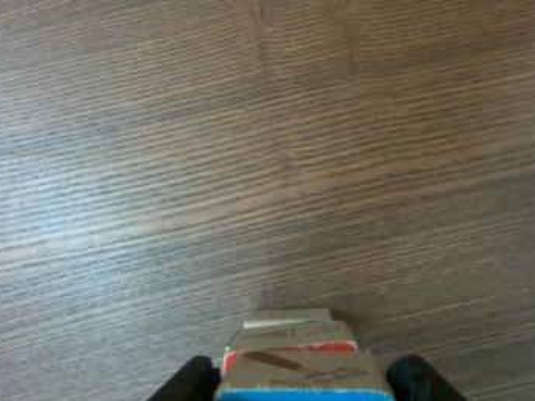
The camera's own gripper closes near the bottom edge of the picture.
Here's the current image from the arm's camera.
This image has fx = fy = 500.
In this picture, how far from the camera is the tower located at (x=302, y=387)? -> I'd estimate 78 millimeters.
